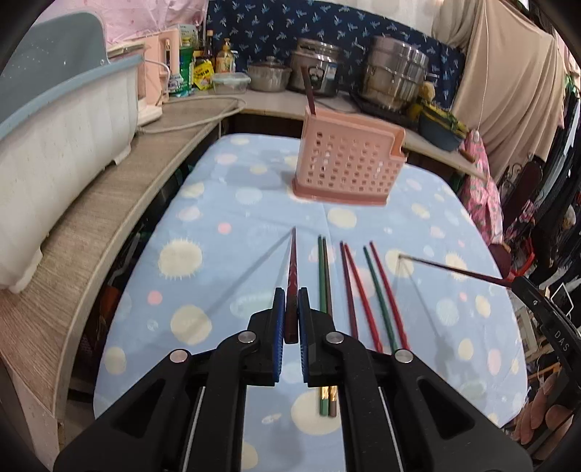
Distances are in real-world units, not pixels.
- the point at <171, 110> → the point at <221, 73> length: 431 millimetres
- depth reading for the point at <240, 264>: 280 millimetres
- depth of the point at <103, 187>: 245 millimetres
